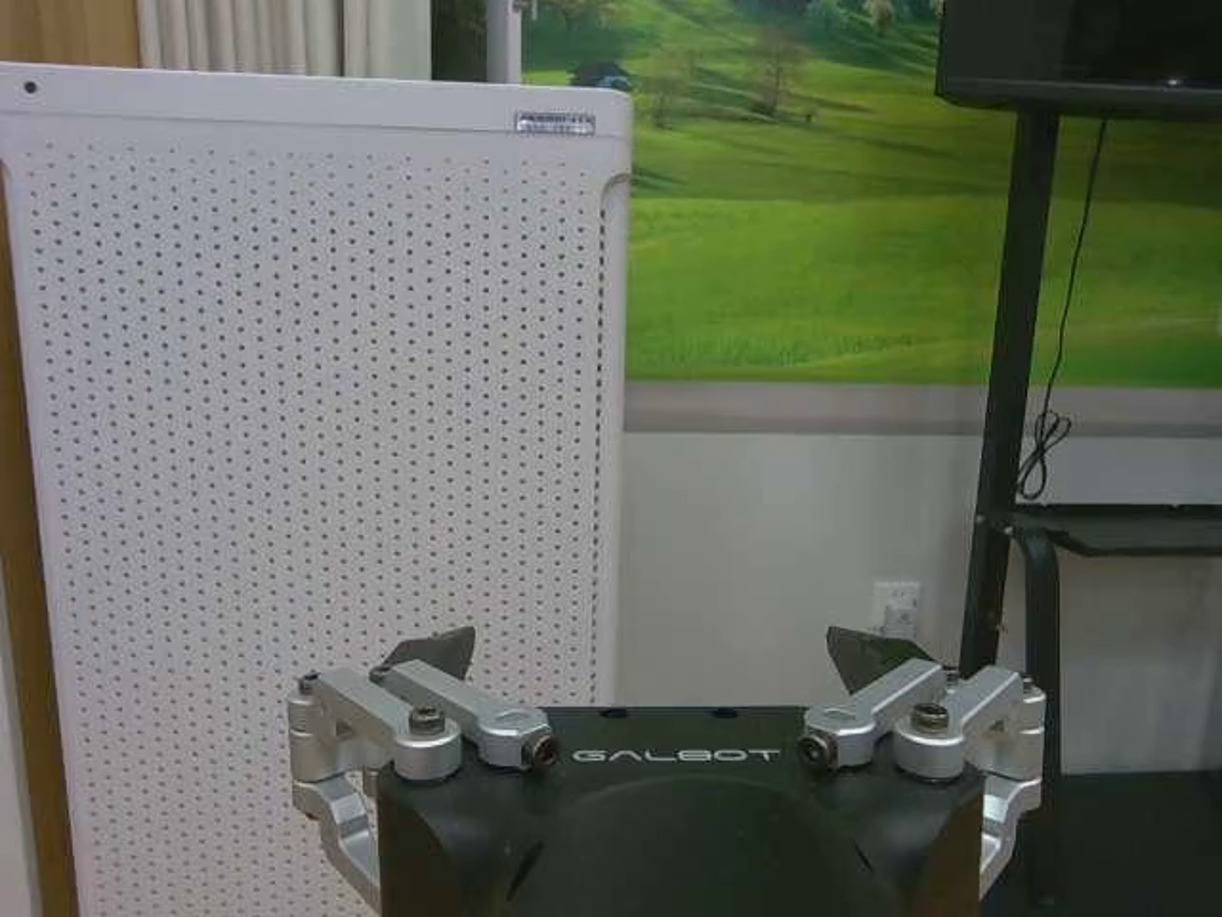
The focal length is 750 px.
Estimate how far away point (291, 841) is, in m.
0.767
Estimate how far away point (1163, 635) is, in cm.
134.2
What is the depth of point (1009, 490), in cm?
113.0
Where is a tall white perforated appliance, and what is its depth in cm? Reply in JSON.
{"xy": [316, 383], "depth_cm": 68.7}
